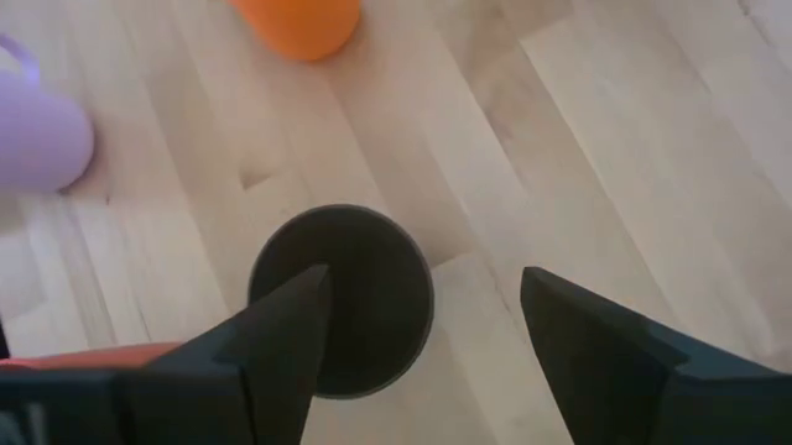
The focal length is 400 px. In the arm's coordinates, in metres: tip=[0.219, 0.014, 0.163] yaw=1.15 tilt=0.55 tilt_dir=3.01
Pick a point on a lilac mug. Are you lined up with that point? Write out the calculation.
Lilac mug: at (45, 124)
Spot straight below the gripper: (455, 289)
Offset right in the image ~ -0.282 m
Offset up in the image ~ 0.114 m
Image right, in the arm's axes = (cos(yaw), sin(yaw)) = (cos(1.15), sin(1.15)) = (0.408, 0.913)
Image up, in the arm's axes = (-sin(yaw), cos(yaw)) = (-0.913, 0.408)
Move = offset right * image right + offset up * image up = -0.282 * (0.408, 0.913) + 0.114 * (-0.913, 0.408) = (-0.219, -0.211) m
Goal = tip + move = (0.219, 0.014) + (-0.219, -0.211) = (0.000, -0.197) m
Distance to move = sqrt((-0.219)**2 + (-0.211)**2) = 0.304 m
Lined up (within 0.02 m)? 0.304 >= 0.02, so no
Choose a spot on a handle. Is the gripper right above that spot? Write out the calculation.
Handle: at (34, 69)
Spot straight below the gripper: (455, 289)
Offset right in the image ~ -0.324 m
Offset up in the image ~ 0.170 m
Image right, in the arm's axes = (cos(yaw), sin(yaw)) = (cos(1.15), sin(1.15)) = (0.408, 0.913)
Image up, in the arm's axes = (-sin(yaw), cos(yaw)) = (-0.913, 0.408)
Move = offset right * image right + offset up * image up = -0.324 * (0.408, 0.913) + 0.170 * (-0.913, 0.408) = (-0.287, -0.226) m
Goal = tip + move = (0.219, 0.014) + (-0.287, -0.226) = (-0.068, -0.212) m
Distance to move = sqrt((-0.287)**2 + (-0.226)**2) = 0.365 m
Lined up (within 0.02 m)? 0.365 >= 0.02, so no
